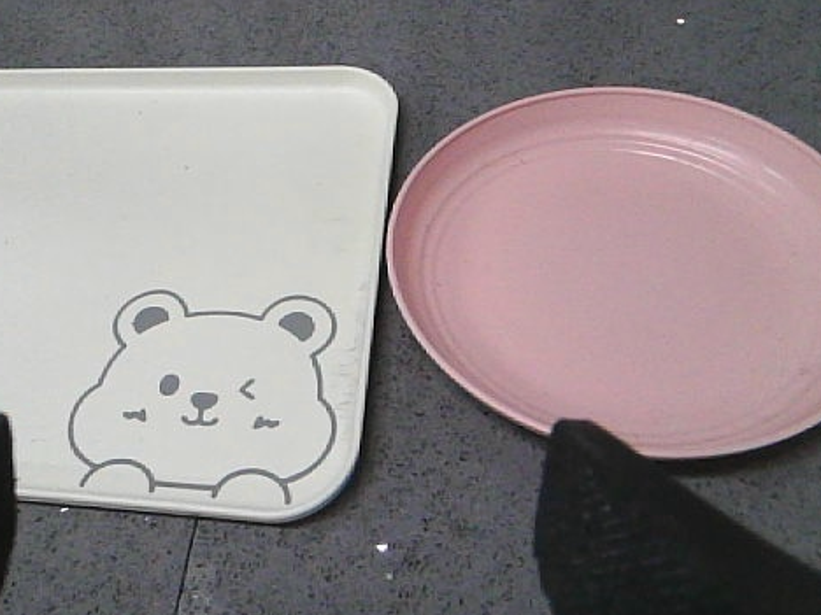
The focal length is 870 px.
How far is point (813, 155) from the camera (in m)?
0.383
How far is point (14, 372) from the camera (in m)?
0.398
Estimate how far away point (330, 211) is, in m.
0.433
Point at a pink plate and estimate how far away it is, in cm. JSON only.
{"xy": [618, 256], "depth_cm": 39.2}
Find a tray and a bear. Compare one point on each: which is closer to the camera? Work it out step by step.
Tray: pixel (121, 260), depth ≈ 43.3 cm
Bear: pixel (207, 400), depth ≈ 37.4 cm
Compare the depths: 37.4 < 43.3
Closer: bear
